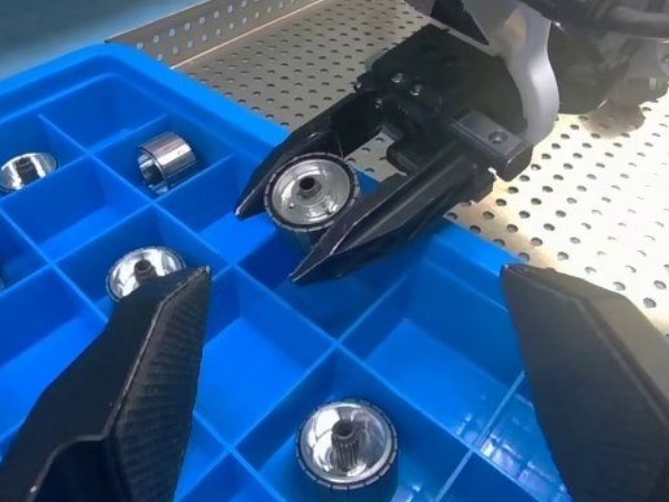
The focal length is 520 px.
Along the camera's viewing axis, the shiny silver ridged metal roller located at x=311, y=194 is 8 inches out.
Of the pair point x=161, y=241 and point x=254, y=17, the one farther out is point x=254, y=17.
Point x=346, y=153 lies at roughly 9 inches from the camera.
Between point x=58, y=308 and point x=172, y=343, the more distant from the lens is point x=58, y=308.
In this image, the depth of point x=464, y=22 is roughly 6 inches.
The vector from point x=254, y=17 to point x=346, y=153 has a length of 12 inches.
From the viewpoint of this photo, point x=192, y=237 is 9 inches away.
